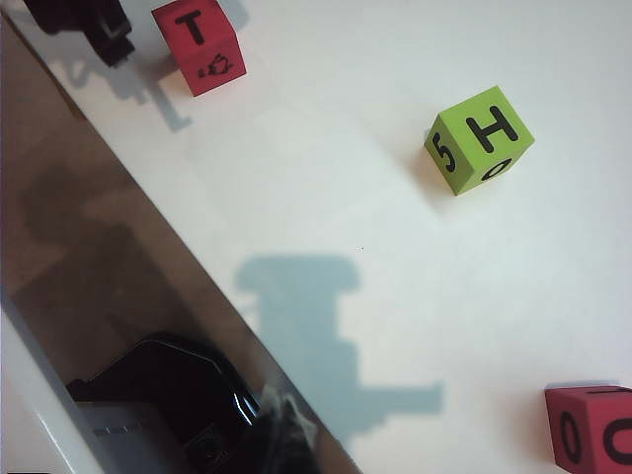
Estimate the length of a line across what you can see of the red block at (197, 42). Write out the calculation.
Real span ≈ 5.0 cm
Endpoints: (173, 55), (231, 26)
Apparent span = √((231 - 173)² + (55 - 26)²) = 65 px
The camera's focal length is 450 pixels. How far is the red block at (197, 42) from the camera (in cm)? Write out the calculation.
Depth = focal length × real span / apparent span = 450 × 5.0 / 65 = 34.6 cm
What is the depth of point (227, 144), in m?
0.373
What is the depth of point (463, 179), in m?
0.335
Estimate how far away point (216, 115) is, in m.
0.380
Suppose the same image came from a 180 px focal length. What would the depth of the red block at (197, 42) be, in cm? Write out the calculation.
Depth = focal length × real span / apparent span = 180 × 5.0 / 65 = 13.8 cm
